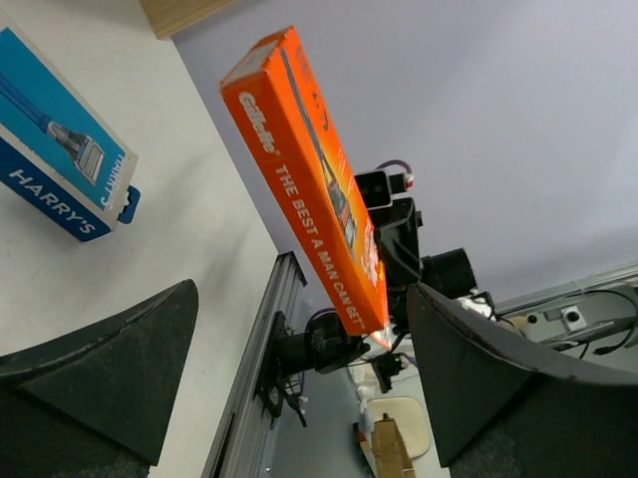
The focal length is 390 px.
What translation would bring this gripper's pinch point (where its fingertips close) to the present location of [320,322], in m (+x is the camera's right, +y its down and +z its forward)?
(0.011, 0.109, 0.479)

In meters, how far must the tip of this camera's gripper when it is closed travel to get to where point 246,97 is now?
0.09

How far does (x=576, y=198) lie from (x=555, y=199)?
42mm

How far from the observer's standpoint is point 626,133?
0.75 m

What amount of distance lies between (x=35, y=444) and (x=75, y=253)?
12.64 inches

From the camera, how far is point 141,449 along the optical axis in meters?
0.10

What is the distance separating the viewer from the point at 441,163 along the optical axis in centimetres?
81.3

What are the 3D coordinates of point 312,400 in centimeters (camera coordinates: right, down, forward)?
(-0.9, 31.1, 77.2)

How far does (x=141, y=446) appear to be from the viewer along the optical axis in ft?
0.33

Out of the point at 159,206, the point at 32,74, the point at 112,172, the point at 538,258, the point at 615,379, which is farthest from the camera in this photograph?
the point at 538,258

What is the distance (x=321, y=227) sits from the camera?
0.21m

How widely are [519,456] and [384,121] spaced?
782 mm

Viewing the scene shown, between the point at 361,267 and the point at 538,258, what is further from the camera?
the point at 538,258

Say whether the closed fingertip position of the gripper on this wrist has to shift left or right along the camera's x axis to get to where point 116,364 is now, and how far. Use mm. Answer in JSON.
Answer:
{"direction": "left", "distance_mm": 41}

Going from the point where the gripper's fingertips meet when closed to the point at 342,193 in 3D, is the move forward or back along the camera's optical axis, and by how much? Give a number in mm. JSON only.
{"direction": "forward", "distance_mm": 91}

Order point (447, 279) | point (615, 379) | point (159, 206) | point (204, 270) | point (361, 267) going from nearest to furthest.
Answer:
point (615, 379)
point (361, 267)
point (447, 279)
point (159, 206)
point (204, 270)

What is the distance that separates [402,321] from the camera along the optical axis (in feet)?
1.60

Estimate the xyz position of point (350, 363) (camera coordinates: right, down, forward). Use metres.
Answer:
(0.057, 0.206, 0.668)

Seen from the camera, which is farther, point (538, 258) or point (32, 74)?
point (538, 258)

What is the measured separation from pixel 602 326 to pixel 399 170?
524 mm

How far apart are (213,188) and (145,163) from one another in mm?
175

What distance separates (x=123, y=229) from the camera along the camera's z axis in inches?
16.05

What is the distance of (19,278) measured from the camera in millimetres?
285

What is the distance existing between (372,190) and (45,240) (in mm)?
324

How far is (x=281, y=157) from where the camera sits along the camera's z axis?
18.5 cm

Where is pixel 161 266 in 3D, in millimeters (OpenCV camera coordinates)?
(-179, 27, 453)

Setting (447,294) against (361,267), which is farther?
(447,294)
